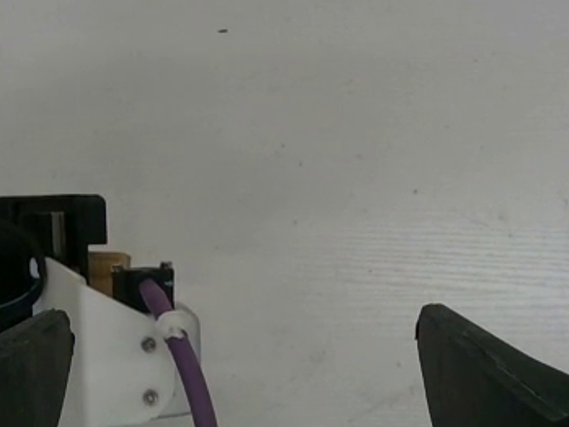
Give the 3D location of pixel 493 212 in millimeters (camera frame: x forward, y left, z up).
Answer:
(441, -141, 0)

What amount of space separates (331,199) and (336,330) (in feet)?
0.302

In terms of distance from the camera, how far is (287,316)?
44.6cm

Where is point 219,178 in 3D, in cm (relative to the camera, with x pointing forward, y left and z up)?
(47.9, 4.9, 2.6)

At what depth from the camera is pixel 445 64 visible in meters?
0.472

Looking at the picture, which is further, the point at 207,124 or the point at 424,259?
the point at 207,124

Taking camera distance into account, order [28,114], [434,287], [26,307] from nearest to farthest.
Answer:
[26,307], [434,287], [28,114]

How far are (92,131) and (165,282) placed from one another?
0.978 ft

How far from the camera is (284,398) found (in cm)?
43.2

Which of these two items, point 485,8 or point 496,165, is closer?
point 496,165

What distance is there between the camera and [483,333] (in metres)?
0.122

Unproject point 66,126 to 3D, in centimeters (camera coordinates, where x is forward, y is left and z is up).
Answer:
(51.1, 17.4, 6.9)

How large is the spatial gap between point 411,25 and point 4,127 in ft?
1.089

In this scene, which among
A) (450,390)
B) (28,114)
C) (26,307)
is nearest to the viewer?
(450,390)

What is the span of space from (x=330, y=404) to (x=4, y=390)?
34.2 cm

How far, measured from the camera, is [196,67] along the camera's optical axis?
1.656 feet

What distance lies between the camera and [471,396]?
0.361ft

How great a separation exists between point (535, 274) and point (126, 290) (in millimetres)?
294

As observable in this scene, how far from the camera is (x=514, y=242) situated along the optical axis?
0.434 metres

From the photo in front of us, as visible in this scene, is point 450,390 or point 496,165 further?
point 496,165

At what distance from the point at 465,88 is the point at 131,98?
0.253m

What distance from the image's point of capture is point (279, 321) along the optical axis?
446 millimetres

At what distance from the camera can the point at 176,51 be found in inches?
20.12
